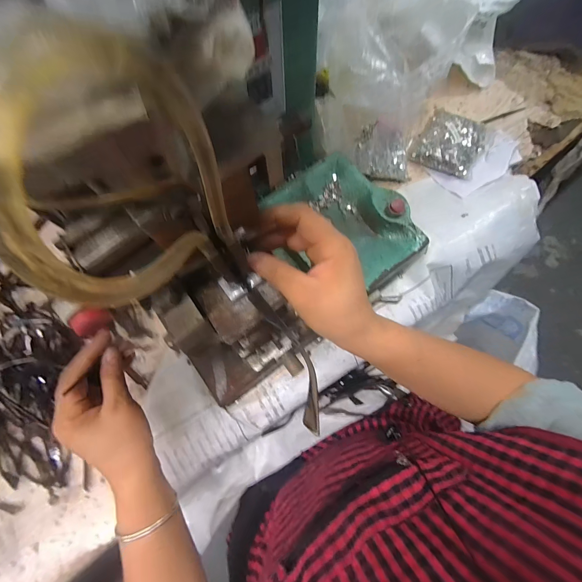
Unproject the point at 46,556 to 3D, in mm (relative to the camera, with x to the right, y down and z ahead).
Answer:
(-300, 326, 362)

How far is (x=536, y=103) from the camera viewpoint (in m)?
0.649

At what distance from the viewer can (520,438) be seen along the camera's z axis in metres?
0.236

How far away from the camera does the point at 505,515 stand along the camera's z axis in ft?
0.664

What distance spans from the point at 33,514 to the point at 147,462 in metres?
0.236

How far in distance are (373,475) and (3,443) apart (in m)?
0.473

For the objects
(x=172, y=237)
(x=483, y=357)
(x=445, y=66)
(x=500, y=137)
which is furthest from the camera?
(x=500, y=137)

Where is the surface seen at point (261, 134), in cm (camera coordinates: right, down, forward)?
(-1.6, -8.6, 16.3)

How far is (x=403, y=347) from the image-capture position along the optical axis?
0.258m

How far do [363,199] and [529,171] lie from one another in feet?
1.322

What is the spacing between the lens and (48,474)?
383 mm

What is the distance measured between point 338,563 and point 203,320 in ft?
0.687

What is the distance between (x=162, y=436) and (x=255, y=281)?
26.9cm

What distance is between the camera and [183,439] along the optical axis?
0.380 metres

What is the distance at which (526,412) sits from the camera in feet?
0.796

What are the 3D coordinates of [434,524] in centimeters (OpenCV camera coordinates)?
(10.8, 17.5, 22.1)

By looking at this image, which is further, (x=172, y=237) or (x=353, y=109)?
(x=353, y=109)

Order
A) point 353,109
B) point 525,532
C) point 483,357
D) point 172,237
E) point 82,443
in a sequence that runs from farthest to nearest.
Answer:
point 353,109, point 483,357, point 82,443, point 525,532, point 172,237

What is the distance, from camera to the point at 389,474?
26.3cm

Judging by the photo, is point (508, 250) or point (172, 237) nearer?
point (172, 237)

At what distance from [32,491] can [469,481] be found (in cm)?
51.0

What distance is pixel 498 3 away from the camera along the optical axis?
0.530 m

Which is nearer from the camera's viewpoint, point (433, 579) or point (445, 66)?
point (433, 579)
